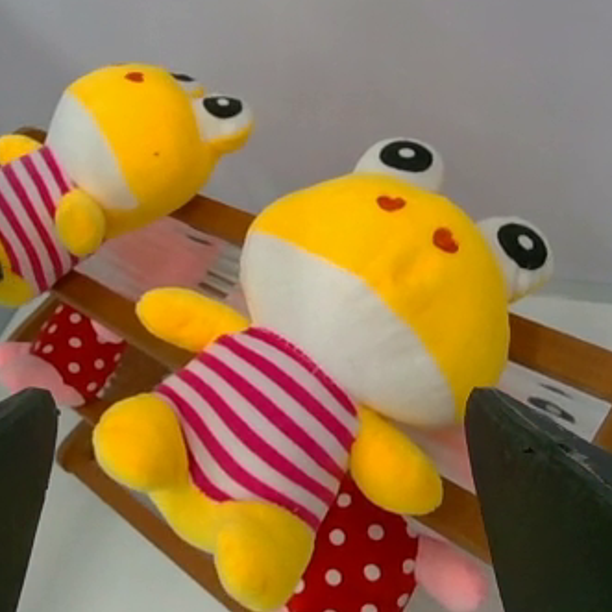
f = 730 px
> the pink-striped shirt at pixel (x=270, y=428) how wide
7.9 cm
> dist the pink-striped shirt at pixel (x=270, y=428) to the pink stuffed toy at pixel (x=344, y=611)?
14.4 cm
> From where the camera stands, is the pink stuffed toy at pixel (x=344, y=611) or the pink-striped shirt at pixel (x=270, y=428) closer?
The pink-striped shirt
